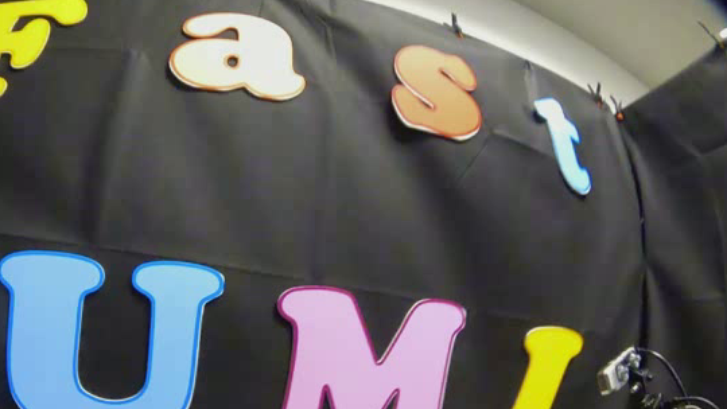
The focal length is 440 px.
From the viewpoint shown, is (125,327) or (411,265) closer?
(125,327)

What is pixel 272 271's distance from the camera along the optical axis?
0.649 meters

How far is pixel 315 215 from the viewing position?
0.715 m

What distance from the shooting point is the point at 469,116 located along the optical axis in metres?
0.948

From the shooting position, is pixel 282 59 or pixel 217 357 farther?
pixel 282 59

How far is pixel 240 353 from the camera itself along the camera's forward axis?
0.591 metres

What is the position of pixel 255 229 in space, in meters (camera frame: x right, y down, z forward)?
(-0.167, 0.043, 0.660)

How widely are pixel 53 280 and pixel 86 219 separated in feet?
0.382

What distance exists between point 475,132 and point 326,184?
40.1 centimetres

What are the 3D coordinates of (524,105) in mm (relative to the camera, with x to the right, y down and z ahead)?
(442, -308, 1054)

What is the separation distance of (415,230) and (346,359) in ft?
0.935

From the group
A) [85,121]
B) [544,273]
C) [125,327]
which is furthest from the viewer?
[544,273]

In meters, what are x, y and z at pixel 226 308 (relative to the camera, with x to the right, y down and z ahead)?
(-0.199, 0.174, 0.600)

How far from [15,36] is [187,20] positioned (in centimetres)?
34.8

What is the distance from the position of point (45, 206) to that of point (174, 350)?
1.056 ft

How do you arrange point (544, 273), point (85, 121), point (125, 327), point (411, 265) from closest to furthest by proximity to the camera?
point (125, 327)
point (85, 121)
point (411, 265)
point (544, 273)

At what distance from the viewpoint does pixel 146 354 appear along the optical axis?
0.526 meters

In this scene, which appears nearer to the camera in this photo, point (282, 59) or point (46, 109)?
point (46, 109)

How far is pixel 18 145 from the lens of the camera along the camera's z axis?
535 millimetres

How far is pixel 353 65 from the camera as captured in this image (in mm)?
896

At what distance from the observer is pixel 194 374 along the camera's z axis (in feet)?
1.794

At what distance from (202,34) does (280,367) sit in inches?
28.50

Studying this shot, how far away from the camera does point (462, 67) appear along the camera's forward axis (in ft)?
3.348
